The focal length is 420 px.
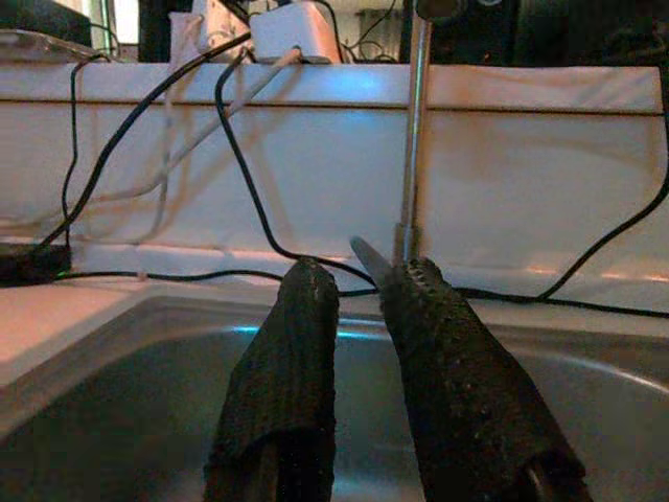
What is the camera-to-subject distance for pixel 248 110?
0.441 metres

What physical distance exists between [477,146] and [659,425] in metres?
0.274

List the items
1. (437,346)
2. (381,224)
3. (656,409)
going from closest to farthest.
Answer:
(437,346) < (656,409) < (381,224)

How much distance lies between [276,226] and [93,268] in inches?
9.20

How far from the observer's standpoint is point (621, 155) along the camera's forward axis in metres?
0.408

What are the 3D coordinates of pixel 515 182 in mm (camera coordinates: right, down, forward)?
(184, -62, 425)

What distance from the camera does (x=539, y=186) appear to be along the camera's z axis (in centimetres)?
42.3

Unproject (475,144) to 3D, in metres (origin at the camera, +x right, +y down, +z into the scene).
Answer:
(0.141, -0.099, 0.420)

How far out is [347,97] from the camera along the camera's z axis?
40.9cm

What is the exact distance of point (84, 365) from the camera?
32.4 centimetres

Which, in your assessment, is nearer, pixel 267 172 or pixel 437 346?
pixel 437 346

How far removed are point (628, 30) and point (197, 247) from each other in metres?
0.506

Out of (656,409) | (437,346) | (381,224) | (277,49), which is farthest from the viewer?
(381,224)

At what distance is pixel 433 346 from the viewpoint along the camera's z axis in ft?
0.231

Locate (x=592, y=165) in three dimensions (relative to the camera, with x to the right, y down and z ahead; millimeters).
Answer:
(255, -77, 413)

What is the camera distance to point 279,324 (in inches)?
2.99

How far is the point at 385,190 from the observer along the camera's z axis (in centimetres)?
43.9

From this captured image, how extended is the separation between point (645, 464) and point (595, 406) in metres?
0.048

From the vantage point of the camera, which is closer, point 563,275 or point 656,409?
point 656,409

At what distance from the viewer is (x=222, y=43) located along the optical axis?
456mm

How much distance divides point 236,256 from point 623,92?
41.6 centimetres

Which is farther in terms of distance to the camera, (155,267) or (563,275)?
(155,267)

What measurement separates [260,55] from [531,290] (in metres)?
0.360
